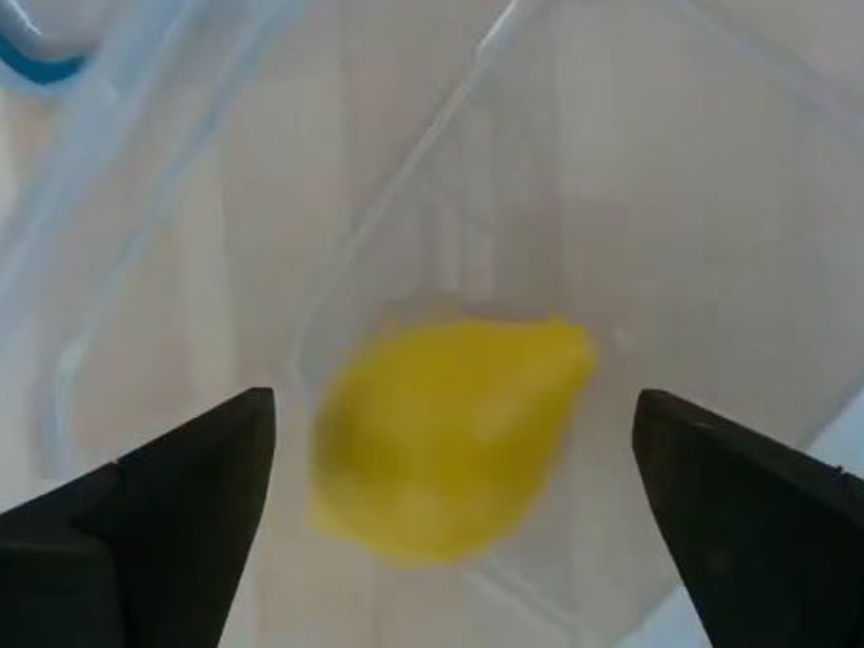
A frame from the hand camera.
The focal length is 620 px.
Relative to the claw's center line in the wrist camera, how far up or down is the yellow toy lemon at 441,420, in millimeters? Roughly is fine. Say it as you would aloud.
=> seven millimetres down
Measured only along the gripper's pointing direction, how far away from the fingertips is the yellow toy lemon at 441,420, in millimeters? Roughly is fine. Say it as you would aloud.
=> eleven millimetres
